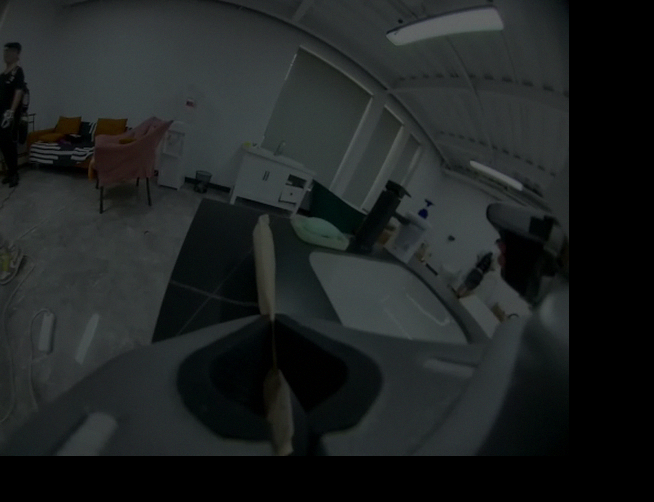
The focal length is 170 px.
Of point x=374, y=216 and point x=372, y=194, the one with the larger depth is point x=372, y=194.
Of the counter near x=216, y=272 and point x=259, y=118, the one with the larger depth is point x=259, y=118.
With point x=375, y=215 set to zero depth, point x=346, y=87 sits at 176.7 centimetres.
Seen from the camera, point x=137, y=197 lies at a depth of 133.6 centimetres.
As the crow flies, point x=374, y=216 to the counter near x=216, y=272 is 38.7 centimetres.
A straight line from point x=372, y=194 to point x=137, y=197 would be 390.9 centimetres long.
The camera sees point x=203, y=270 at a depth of 16.6 centimetres.
